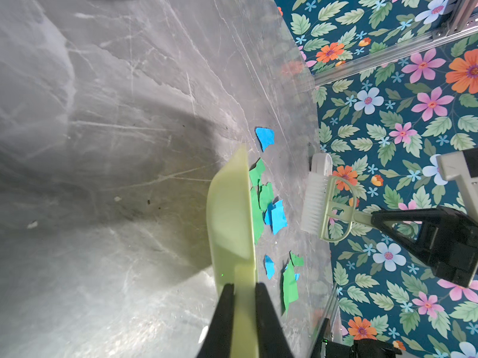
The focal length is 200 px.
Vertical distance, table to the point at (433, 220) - 0.204m.
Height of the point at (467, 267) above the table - 0.220m.
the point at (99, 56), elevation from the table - 0.000m.
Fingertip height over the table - 0.085m.
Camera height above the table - 0.140m.
